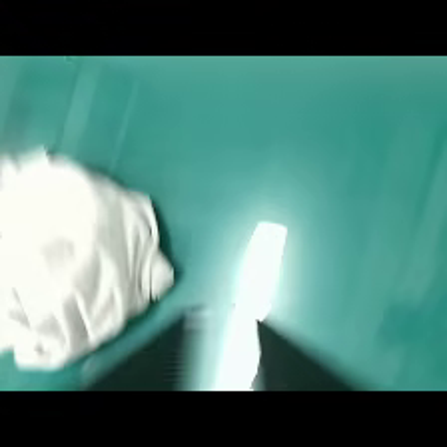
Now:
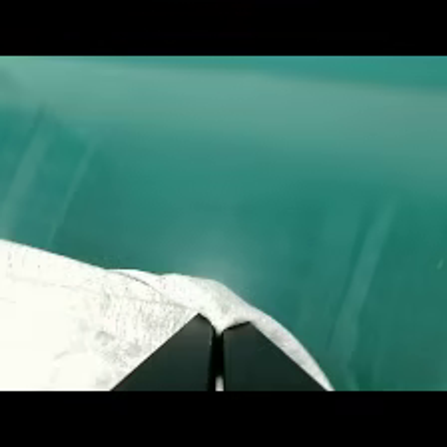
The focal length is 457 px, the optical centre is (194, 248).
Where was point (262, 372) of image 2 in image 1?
on the gripper
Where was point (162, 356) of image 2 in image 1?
on the gripper
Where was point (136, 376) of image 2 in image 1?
on the gripper
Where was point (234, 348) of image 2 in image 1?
on the gripper
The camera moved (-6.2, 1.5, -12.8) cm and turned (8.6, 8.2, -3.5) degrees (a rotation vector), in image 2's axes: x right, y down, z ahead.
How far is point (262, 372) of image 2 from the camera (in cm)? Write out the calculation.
Same point in image 1: it moves with the camera, so can't triangulate
Depth by eye ~ 11.1 cm
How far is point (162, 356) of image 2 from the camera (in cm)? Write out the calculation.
Same point in image 1: it moves with the camera, so can't triangulate
Depth by eye ~ 12.2 cm
